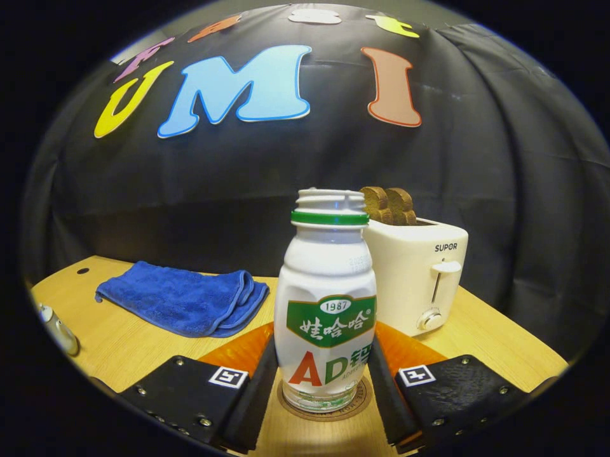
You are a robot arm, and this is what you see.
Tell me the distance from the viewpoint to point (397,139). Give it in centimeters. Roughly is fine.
About 36 centimeters from the camera.

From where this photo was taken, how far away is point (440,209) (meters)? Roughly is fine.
0.40 meters, roughly.

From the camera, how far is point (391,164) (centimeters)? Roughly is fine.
About 38 centimeters from the camera.

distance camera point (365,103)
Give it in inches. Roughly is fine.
About 13 inches from the camera.

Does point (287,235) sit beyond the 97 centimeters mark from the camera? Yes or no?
No.

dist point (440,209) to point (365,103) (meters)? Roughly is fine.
~0.33 meters

